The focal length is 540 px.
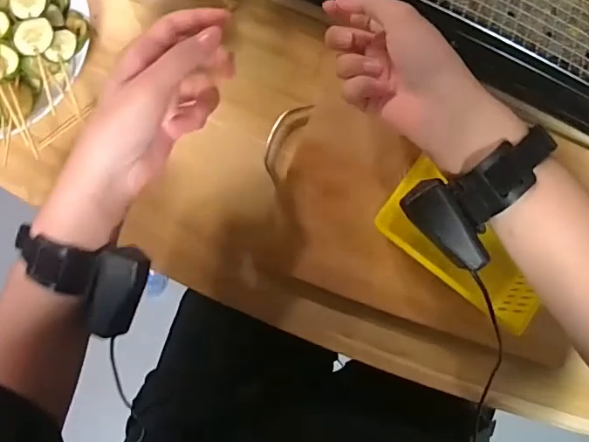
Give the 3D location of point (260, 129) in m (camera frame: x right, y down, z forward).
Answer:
(-0.032, -0.086, 0.496)

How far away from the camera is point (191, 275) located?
0.472m

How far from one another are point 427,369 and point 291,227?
0.181 metres

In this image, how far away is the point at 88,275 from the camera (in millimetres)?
363

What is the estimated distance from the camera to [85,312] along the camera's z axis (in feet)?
1.220

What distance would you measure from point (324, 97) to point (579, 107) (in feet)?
0.946

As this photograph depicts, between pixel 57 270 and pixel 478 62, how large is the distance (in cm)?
42.1

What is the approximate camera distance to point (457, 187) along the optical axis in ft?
1.168

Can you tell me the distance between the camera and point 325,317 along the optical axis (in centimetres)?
46.9

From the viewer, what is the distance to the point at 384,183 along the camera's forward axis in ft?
1.542

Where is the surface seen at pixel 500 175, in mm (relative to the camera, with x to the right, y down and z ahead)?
(134, -25, 331)

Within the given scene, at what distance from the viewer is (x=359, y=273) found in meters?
0.466

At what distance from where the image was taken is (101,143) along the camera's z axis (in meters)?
0.348

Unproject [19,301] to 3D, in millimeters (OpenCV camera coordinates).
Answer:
(-195, 65, 350)

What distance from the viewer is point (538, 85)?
0.508m
